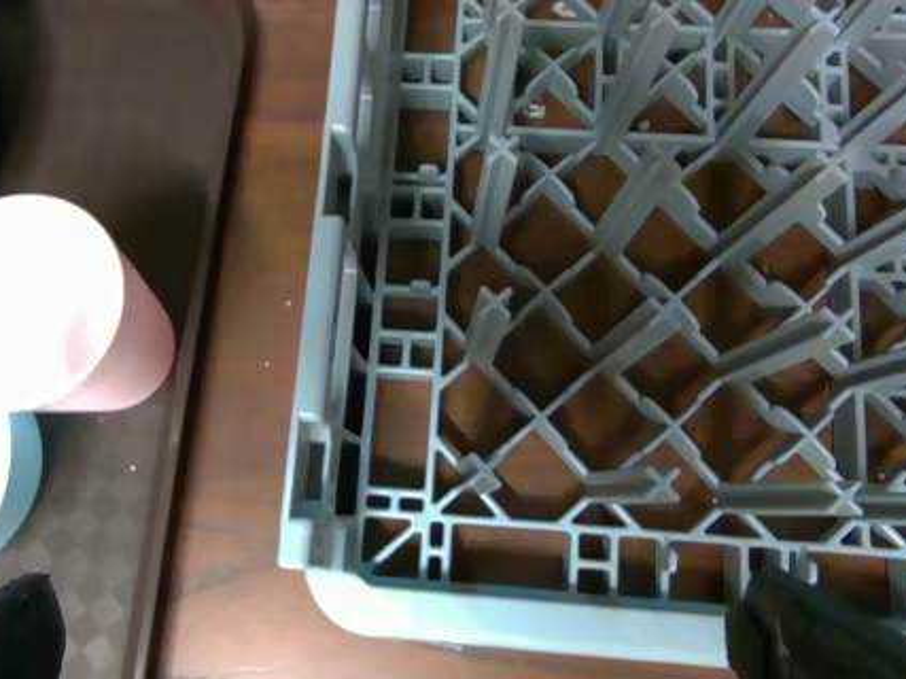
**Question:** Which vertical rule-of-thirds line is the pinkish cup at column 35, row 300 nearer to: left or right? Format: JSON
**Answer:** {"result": "left"}

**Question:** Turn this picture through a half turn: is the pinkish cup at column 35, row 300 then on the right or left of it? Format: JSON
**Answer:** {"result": "right"}

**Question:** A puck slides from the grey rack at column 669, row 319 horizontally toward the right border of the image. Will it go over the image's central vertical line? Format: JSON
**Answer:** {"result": "no"}

